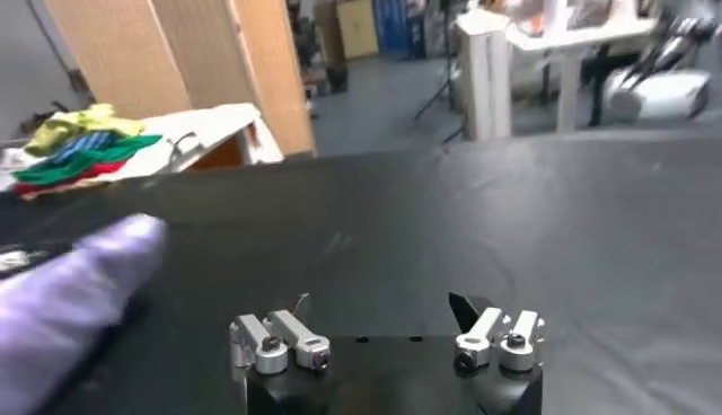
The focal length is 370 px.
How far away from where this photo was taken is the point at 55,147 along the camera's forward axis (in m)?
0.842

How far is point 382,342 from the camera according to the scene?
0.159 metres

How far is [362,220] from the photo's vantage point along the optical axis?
17.99 inches

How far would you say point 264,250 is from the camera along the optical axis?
17.38 inches

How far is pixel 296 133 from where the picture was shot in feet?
9.068

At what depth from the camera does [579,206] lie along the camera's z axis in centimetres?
39.5

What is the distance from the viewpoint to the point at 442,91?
3.746 metres

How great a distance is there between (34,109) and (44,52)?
591 mm

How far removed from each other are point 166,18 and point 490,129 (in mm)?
1975

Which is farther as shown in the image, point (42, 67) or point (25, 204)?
point (42, 67)

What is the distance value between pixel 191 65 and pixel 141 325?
7.448ft

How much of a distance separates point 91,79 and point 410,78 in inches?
144.11

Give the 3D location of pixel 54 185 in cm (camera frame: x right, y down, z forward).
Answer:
(-68.3, -6.2, 81.2)

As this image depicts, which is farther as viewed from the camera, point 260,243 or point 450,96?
point 450,96

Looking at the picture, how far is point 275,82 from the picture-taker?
2499 mm

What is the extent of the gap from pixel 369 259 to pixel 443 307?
102 mm

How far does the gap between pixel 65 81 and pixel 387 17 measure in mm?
5603

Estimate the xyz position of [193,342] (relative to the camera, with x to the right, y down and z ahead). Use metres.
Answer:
(-0.153, 0.116, 0.332)

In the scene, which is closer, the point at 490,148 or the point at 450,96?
the point at 490,148

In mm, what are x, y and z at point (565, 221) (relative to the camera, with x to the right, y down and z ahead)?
(207, 8, 377)

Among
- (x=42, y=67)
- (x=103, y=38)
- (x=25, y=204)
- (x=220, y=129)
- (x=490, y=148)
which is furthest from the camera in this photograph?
(x=42, y=67)

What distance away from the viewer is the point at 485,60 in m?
1.151

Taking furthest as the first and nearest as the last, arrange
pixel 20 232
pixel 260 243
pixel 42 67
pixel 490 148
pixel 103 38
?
1. pixel 42 67
2. pixel 103 38
3. pixel 20 232
4. pixel 490 148
5. pixel 260 243
